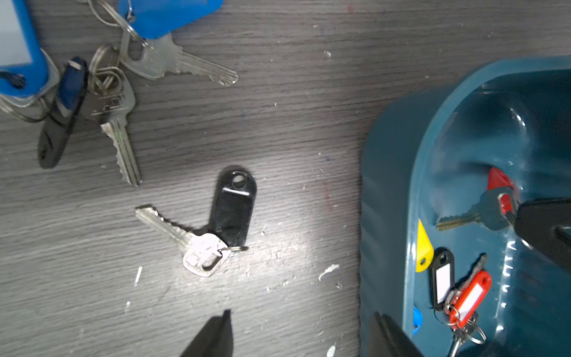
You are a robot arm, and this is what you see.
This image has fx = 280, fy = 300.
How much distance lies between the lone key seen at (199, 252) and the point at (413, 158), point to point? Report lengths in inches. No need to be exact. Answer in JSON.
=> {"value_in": 5}
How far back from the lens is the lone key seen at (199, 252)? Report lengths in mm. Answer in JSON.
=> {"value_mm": 158}
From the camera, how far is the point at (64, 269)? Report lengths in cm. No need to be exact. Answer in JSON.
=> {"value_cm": 15}
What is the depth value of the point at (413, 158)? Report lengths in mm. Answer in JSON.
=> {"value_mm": 112}
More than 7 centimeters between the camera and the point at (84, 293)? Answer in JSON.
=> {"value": true}
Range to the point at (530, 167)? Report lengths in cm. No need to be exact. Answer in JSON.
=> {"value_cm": 20}
